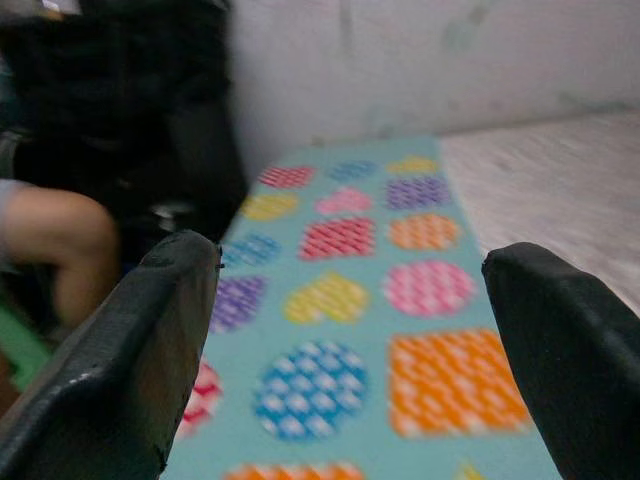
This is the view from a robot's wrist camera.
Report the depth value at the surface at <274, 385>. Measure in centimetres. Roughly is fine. Around 49 cm.
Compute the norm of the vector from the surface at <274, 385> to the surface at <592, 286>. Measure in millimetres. roughly 463 mm
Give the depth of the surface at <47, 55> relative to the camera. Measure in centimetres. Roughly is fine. Depth: 88 cm.
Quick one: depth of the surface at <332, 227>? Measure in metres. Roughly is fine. 0.81 m from the camera.
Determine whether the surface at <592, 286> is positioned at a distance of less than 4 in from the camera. yes
